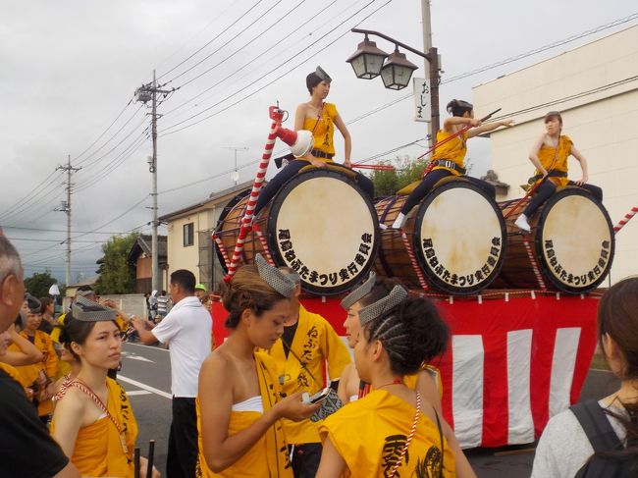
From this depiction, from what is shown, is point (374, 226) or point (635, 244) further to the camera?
point (635, 244)

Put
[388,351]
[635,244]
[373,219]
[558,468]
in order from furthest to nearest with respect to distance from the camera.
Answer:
[635,244] > [373,219] > [388,351] > [558,468]

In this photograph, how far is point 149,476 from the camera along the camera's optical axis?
105 inches

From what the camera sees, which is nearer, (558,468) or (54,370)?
(558,468)

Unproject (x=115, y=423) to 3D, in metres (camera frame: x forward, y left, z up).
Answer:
(2.68, 0.88, -0.80)

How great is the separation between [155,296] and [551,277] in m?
19.2

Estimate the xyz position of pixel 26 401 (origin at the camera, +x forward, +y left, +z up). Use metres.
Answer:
(1.41, 0.67, -0.37)

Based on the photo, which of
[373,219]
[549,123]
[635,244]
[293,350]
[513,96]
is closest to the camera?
[293,350]

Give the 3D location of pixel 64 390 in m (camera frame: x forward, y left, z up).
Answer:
(2.68, 1.10, -0.65)

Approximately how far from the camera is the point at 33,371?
4.95 meters

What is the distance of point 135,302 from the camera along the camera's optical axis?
3192cm

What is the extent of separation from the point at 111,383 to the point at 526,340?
15.4ft

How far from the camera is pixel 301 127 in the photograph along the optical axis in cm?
553

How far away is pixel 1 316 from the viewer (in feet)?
4.72

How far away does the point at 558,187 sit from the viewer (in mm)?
6879

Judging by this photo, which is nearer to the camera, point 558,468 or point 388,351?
point 558,468

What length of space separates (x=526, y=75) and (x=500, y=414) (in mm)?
15239

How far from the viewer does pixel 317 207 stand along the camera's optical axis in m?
5.32

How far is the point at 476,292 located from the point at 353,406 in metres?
4.58

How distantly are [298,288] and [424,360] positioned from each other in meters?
2.02

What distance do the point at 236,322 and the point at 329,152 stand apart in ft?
11.0

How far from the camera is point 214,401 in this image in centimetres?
230

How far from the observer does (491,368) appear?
20.6ft
